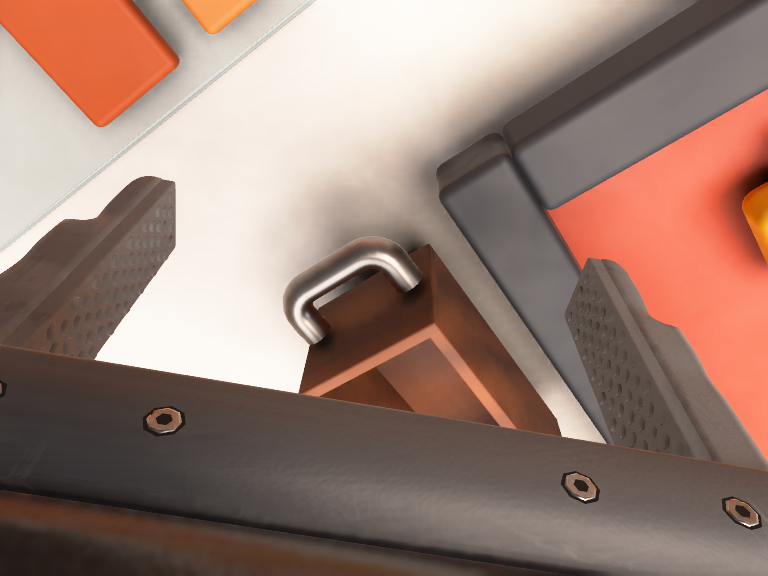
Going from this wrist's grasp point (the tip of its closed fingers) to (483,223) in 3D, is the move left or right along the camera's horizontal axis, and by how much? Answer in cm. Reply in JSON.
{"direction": "right", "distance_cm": 3.5}

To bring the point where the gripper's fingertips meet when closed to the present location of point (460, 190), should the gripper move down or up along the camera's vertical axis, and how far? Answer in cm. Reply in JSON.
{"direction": "up", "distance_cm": 2.3}

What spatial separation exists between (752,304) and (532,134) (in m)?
0.15

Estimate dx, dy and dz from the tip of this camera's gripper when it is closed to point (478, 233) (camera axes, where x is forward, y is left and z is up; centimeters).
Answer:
(4.3, -3.4, 0.9)

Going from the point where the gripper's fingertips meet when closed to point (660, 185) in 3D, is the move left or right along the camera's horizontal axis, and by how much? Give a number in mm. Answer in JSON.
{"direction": "right", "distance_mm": 114}

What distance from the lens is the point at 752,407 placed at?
0.30 meters

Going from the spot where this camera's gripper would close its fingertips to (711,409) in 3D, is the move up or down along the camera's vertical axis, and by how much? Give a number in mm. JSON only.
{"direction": "down", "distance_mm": 33}

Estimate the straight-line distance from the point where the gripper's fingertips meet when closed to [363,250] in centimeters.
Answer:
5.2

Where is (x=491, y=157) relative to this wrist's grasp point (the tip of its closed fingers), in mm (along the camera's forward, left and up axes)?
(33, -37, 33)

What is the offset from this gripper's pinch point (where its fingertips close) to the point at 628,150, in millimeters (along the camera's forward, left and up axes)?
(26, -79, 34)

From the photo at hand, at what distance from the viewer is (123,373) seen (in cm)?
7.5

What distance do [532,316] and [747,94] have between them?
0.10 metres

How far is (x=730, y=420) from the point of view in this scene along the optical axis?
0.11 m

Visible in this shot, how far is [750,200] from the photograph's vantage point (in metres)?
0.23

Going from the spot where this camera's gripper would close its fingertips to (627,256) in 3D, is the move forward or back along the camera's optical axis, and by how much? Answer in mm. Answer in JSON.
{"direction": "forward", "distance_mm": 96}

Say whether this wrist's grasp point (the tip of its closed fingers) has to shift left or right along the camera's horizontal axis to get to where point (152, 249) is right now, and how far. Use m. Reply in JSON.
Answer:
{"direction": "left", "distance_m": 0.056}

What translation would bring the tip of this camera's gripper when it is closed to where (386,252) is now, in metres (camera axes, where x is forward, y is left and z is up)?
(0.052, -0.002, 0.003)

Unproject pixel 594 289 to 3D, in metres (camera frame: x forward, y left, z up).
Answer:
(0.153, -0.054, 0.000)

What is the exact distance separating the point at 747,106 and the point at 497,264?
11.5 centimetres

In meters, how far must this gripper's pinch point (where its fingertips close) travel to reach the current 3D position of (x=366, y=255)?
0.05
